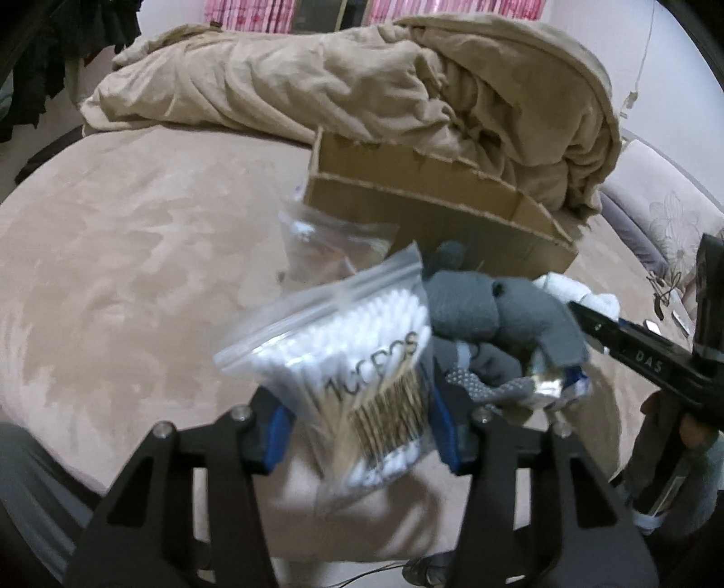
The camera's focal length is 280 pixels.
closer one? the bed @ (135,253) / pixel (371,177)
The bed @ (135,253) sits closer.
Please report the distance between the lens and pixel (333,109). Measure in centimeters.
I'd say 33.7 cm.
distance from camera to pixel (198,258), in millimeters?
Maybe 175 mm.
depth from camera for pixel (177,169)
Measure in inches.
It's about 10.2 in away.
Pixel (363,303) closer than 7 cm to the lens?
No
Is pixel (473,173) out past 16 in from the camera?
No
